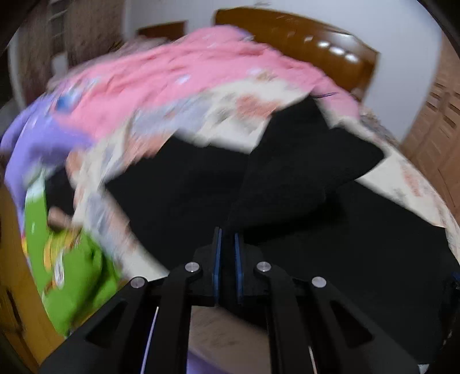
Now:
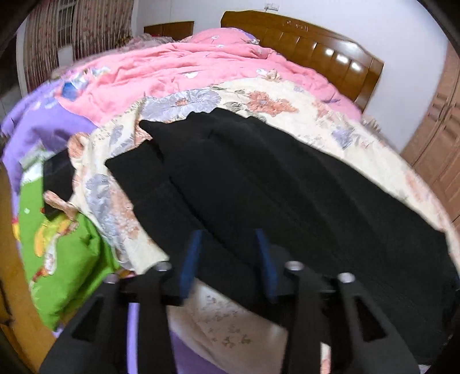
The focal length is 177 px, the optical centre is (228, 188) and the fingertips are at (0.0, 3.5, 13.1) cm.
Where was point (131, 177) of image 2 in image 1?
[126, 194]
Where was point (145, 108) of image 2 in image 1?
[135, 123]
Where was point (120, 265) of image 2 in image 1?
[121, 276]
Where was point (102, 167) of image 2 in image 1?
[98, 186]
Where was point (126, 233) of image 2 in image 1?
[124, 247]
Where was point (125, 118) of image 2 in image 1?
[116, 136]
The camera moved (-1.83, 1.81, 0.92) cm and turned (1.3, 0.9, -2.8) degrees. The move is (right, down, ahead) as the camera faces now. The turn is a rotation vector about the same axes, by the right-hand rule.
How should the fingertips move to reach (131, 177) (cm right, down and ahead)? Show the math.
In image 1: (126, 194)
Lens distortion: too large to triangulate
Depth ≈ 15.1 cm
Right of the camera ≈ -9.3 cm
Down from the camera ≈ -1.1 cm
Offset = (right, down, depth) - fingertips = (-9.3, -1.1, 15.1) - (0.0, 3.5, 13.1) = (-9.3, -4.6, 2.0) cm
Between the fingers? no
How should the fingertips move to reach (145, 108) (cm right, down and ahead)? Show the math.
In image 1: (135, 123)
Lens distortion: too large to triangulate
Depth ≈ 23.6 cm
Right of the camera ≈ -13.1 cm
Down from the camera ≈ -12.5 cm
Offset = (right, down, depth) - fingertips = (-13.1, -12.5, 23.6) - (0.0, 3.5, 13.1) = (-13.1, -16.0, 10.5) cm
Between the fingers? no
